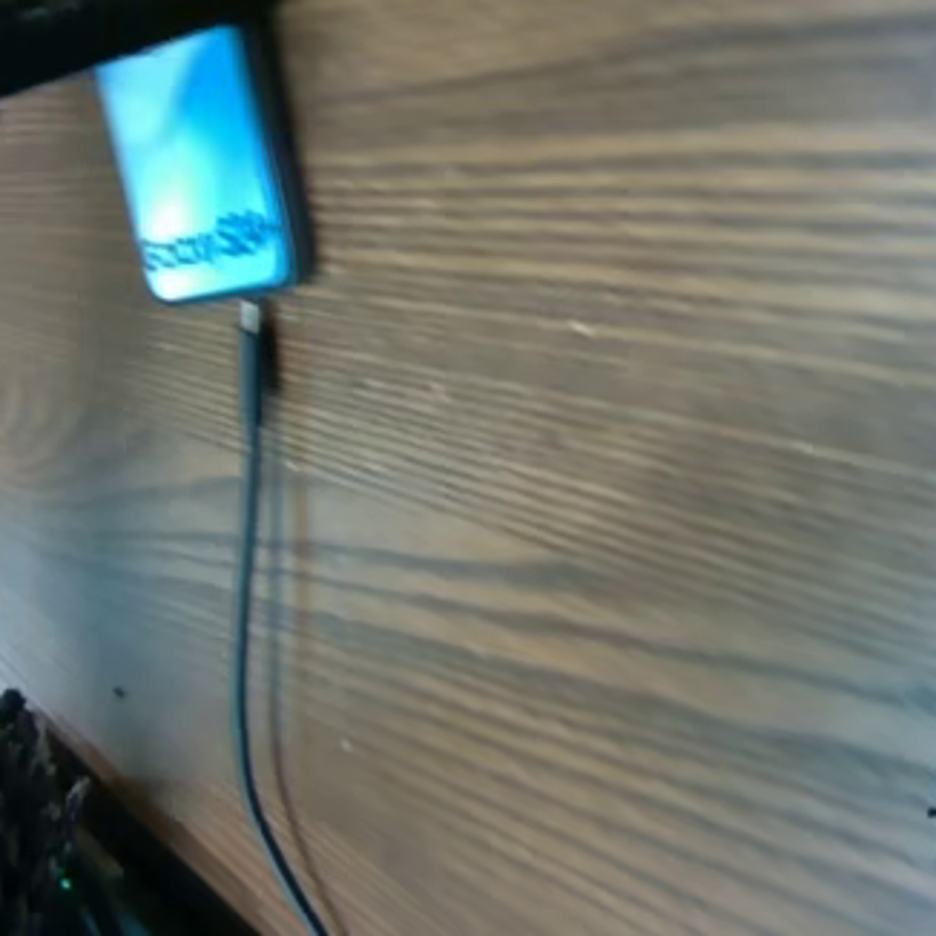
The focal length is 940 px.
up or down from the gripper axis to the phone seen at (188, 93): up
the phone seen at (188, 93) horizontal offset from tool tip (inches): left 3
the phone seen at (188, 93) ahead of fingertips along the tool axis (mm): 150
